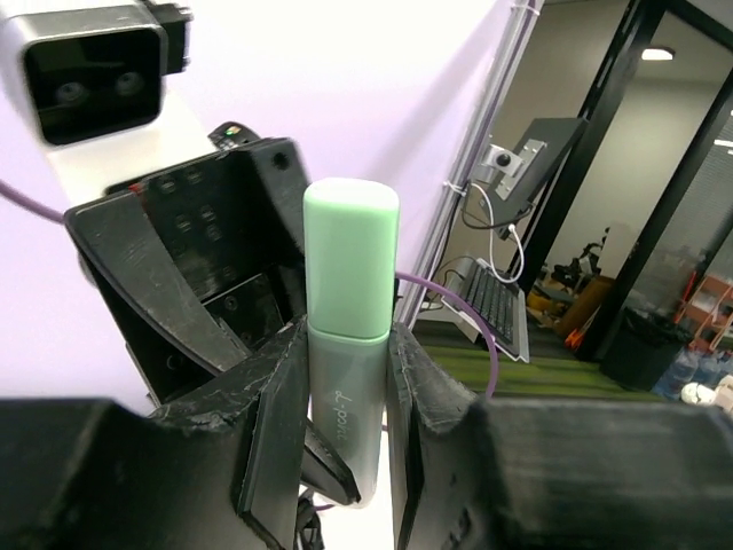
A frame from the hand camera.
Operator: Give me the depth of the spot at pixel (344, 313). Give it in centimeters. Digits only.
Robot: 12.5
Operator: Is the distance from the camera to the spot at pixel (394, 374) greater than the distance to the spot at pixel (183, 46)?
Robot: no
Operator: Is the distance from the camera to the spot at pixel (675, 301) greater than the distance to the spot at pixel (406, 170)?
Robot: yes
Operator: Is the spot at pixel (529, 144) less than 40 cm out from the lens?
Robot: no
